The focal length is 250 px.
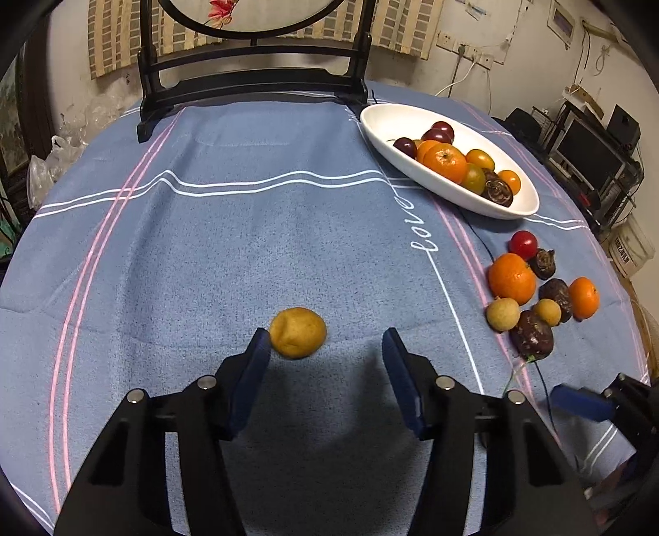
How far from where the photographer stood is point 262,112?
0.31 metres

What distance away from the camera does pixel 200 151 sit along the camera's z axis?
0.751ft

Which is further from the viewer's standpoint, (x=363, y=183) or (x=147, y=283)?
(x=363, y=183)

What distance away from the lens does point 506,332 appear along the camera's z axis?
5.99 inches

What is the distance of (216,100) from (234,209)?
300 mm

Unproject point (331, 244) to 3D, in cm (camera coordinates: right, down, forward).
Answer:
(0.4, -1.8, 17.7)

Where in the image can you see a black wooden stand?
(251, 83)

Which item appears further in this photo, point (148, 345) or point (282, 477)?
point (148, 345)

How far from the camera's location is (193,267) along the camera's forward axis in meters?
0.15

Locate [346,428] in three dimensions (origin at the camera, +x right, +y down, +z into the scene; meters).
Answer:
(0.010, 0.079, 0.108)

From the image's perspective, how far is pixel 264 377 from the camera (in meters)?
0.12

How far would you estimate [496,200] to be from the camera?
8.37 inches

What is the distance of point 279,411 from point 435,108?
0.63 meters

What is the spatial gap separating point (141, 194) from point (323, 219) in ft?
0.56

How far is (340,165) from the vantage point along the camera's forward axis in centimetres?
23.8

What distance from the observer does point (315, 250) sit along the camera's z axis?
172 millimetres

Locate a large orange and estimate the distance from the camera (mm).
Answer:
(512, 278), 148 mm

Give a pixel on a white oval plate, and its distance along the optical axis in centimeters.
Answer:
[383, 120], 29.7 centimeters

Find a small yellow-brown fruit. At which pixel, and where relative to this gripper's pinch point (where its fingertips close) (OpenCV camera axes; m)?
(297, 332), offset (-0.013, -0.006, -0.015)

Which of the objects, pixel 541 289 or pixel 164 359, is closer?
pixel 164 359

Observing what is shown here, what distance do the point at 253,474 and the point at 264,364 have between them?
0.06 m
